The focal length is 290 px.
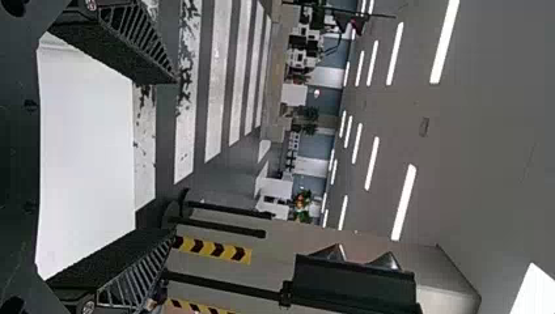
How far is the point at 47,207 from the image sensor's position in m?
0.437

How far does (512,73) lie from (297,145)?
1250.2 centimetres

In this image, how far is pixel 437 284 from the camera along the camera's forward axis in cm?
238.5

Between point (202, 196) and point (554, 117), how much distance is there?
322.4 cm

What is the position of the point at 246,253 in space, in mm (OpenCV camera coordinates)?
(-271, 856, 2485)

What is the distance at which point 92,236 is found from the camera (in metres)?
0.542

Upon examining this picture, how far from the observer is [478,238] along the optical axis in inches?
95.69

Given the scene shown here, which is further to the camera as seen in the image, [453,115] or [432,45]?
[432,45]

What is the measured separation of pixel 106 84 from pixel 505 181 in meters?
2.731

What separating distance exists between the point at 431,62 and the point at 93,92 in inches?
178.50

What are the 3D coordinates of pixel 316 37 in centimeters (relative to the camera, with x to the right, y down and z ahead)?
(126.7, -391.5, 934.0)

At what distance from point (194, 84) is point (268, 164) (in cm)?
684.5

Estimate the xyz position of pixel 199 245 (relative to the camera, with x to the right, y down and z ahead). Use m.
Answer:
(-0.695, 0.800, 2.522)

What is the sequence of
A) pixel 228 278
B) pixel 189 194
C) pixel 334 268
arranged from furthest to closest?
pixel 189 194 > pixel 228 278 > pixel 334 268

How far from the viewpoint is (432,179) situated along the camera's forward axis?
3444 millimetres

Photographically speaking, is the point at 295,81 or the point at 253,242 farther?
the point at 295,81

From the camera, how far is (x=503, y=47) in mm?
2506

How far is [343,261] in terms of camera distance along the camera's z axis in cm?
175.2

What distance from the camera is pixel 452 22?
140.59 inches

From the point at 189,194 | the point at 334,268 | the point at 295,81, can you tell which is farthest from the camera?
the point at 295,81

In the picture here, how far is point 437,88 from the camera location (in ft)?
12.177

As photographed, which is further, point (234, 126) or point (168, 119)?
point (234, 126)

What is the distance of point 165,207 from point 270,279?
112.7 cm
